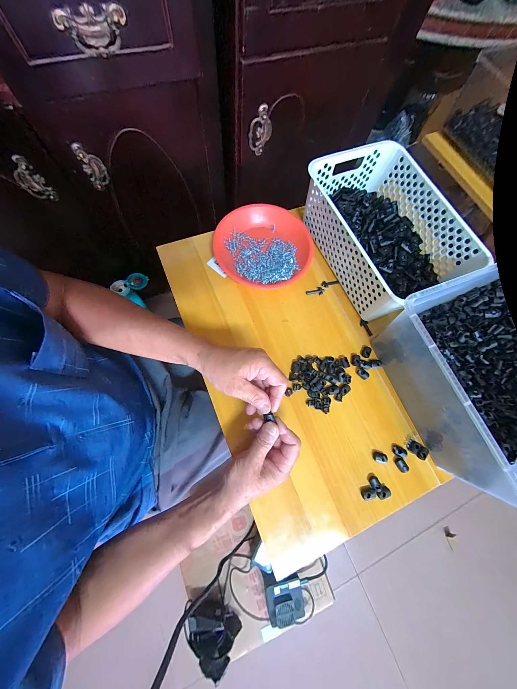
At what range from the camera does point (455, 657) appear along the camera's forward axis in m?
0.912

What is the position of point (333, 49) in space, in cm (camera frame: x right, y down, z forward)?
(13.4, -53.0, 41.6)

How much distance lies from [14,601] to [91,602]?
131 mm

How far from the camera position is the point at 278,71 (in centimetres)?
41.7

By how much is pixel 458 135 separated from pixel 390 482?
0.873 metres

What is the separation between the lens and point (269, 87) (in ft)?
1.439

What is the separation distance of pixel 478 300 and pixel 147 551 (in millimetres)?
636

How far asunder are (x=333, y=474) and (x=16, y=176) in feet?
2.541

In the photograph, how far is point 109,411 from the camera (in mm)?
304

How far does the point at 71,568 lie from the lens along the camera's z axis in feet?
0.727

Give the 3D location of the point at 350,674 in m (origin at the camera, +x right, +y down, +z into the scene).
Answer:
(0.401, 1.440, 1.010)

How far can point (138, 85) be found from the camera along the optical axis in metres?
0.384

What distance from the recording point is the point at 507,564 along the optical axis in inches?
38.25

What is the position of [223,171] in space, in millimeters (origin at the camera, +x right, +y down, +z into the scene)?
(-93, -462, 619)

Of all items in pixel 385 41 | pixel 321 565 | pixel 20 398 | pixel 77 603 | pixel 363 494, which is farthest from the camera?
pixel 321 565

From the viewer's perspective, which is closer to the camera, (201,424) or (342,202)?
(201,424)

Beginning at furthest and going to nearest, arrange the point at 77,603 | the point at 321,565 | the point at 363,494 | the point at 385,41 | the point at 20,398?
the point at 321,565
the point at 385,41
the point at 363,494
the point at 77,603
the point at 20,398

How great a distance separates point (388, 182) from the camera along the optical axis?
0.490 metres

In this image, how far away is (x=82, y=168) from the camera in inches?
18.02

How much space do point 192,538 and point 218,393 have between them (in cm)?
19.3

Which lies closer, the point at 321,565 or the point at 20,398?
the point at 20,398

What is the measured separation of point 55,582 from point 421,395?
0.471 metres

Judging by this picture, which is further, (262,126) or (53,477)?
(262,126)
